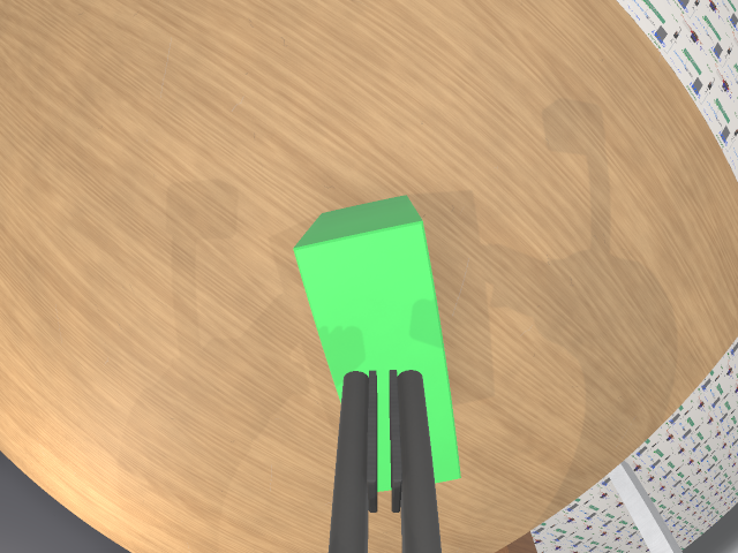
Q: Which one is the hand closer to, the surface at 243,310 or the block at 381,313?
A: the block at 381,313
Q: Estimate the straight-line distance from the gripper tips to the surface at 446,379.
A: about 7.2 cm
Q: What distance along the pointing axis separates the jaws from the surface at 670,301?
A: about 13.6 cm
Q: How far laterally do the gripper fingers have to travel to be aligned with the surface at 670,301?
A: right: 26.8 cm
